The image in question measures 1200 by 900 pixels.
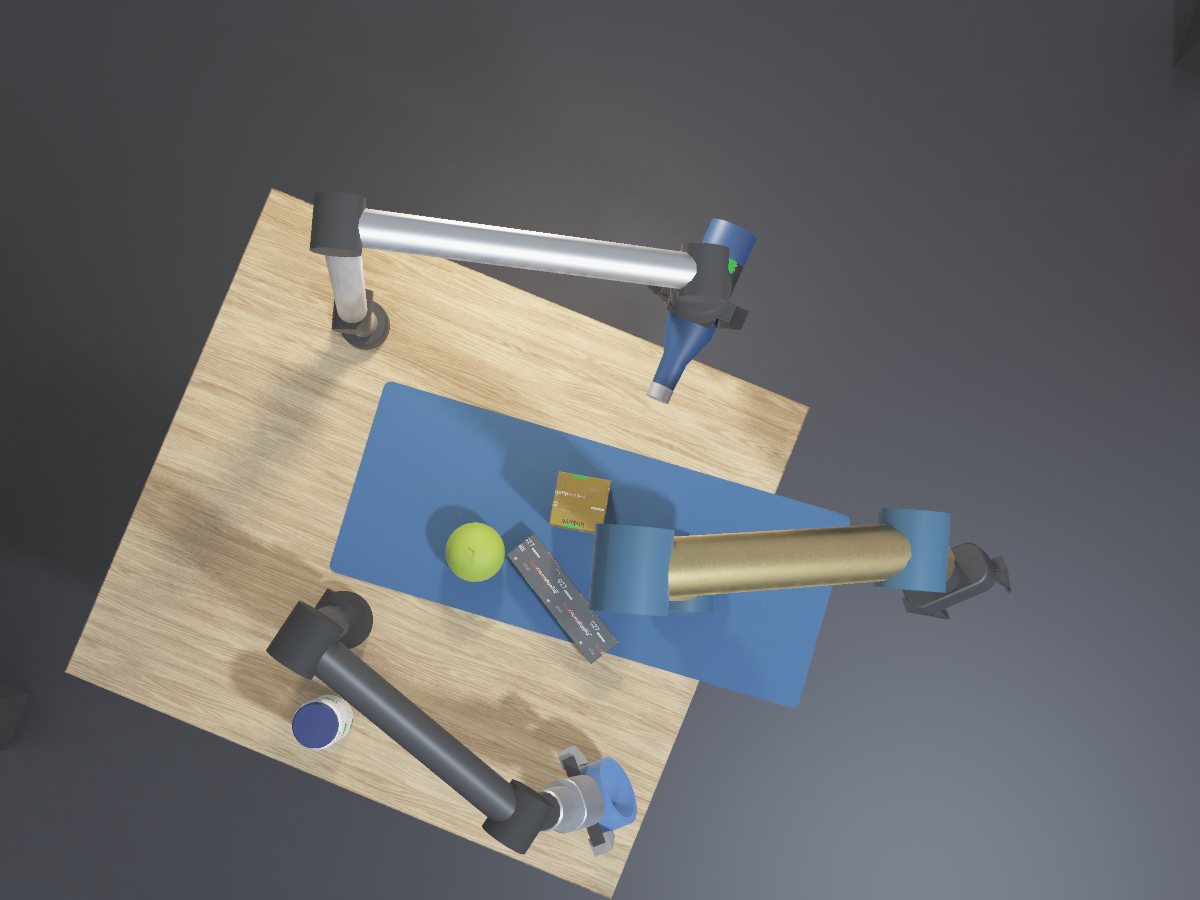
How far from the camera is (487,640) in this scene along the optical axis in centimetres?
265.1

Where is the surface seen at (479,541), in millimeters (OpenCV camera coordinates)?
(-165, 125, 2586)

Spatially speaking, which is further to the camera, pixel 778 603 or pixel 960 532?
pixel 960 532

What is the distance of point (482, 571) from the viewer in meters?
2.591

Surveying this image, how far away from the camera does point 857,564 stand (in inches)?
80.33

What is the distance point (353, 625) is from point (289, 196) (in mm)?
630

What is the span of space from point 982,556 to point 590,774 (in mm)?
620

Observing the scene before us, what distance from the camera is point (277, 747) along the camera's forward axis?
8.661 ft

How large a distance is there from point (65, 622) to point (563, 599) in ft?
4.040

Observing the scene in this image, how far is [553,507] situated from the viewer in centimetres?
253.6

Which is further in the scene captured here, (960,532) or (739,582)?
(960,532)

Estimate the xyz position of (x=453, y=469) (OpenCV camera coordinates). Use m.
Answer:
(-0.207, 0.028, 2.667)

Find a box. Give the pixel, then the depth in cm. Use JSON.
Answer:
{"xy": [579, 502], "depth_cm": 253.6}

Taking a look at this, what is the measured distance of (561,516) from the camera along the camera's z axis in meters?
2.535

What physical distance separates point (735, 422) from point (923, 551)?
2.089ft

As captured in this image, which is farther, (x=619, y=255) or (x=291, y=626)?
(x=291, y=626)

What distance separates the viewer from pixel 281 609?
2653 mm

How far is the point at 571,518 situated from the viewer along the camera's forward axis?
2535mm
